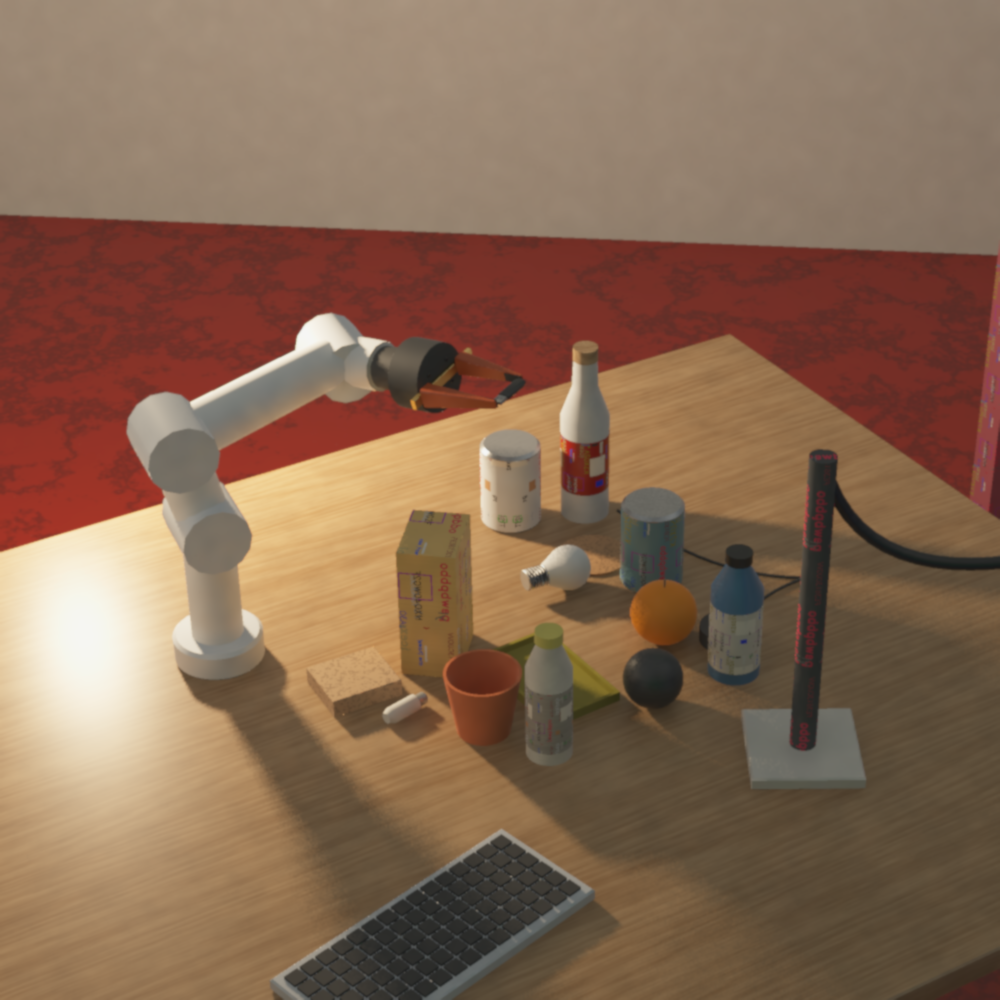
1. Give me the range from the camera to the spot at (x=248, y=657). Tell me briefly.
About 2.46 m.
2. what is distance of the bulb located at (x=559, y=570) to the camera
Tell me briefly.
Approximately 2.56 m.
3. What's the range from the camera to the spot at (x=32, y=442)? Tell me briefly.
4.12 m, roughly.
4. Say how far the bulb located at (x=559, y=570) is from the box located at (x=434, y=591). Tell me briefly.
roughly 0.22 m
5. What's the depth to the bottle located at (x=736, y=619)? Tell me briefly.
It's roughly 2.39 m from the lens.
